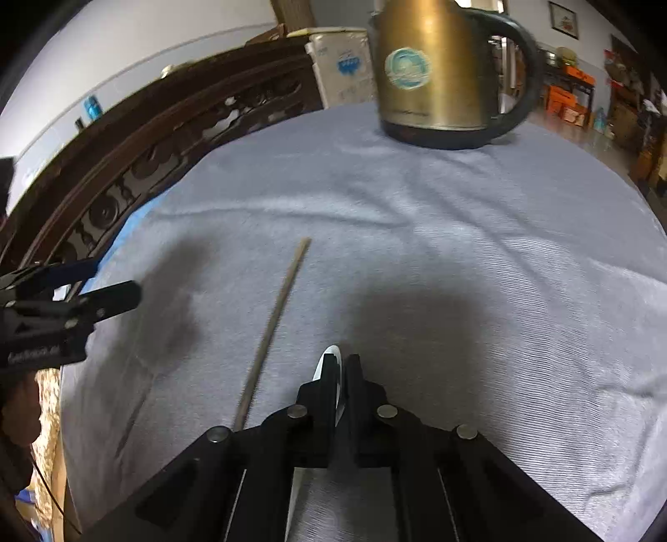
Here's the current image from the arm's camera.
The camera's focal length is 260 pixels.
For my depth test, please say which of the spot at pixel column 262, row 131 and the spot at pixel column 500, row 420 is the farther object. My answer is the spot at pixel column 262, row 131.
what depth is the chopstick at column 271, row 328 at 15 centimetres from the camera.
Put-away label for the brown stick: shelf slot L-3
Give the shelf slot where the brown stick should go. Slot L-3
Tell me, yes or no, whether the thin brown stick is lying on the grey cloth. Yes, it is.
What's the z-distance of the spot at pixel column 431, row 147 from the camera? Maybe 24 centimetres.
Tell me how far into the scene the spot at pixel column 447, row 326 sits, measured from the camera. Roughly 13 centimetres from the viewpoint.
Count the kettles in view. There is one kettle.
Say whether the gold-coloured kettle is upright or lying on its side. Standing upright
